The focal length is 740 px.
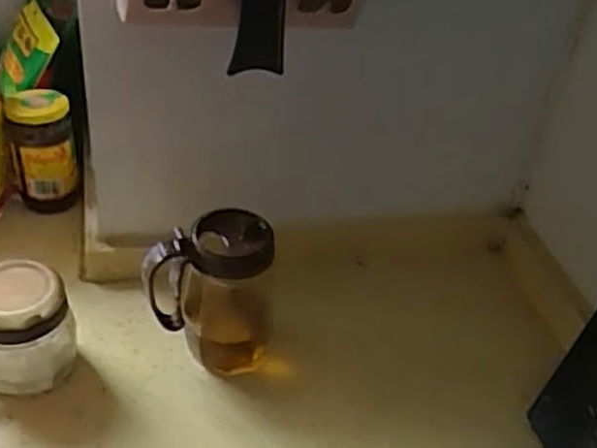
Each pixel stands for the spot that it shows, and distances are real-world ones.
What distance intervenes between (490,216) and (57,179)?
0.470m

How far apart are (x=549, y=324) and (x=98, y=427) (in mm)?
453

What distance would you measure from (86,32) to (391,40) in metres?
0.286

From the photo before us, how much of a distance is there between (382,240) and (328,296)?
0.102 meters

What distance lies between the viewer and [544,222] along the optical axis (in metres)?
0.818

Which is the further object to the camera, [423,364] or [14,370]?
[423,364]

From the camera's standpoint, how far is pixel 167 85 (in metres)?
0.630

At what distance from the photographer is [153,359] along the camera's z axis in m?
0.678

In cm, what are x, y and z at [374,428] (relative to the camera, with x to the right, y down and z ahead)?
(6.6, 17.7, 64.0)

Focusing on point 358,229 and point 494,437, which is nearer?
point 494,437

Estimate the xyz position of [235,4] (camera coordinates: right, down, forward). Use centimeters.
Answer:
(-4.6, -16.3, 54.8)

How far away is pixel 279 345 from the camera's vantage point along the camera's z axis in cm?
68.8

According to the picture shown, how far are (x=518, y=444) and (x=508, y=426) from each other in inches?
1.00

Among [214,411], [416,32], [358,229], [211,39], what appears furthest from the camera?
[358,229]

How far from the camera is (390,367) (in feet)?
2.295

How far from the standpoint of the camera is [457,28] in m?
0.721

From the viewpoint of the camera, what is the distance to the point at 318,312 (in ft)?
2.359

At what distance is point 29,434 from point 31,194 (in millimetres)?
278

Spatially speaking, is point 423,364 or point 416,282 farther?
point 416,282

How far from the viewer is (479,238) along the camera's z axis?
31.97 inches

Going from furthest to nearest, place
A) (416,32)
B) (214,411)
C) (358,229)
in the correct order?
1. (358,229)
2. (416,32)
3. (214,411)

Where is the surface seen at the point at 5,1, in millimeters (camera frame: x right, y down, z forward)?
(-394, -299, 992)

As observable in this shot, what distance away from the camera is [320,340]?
0.702 m
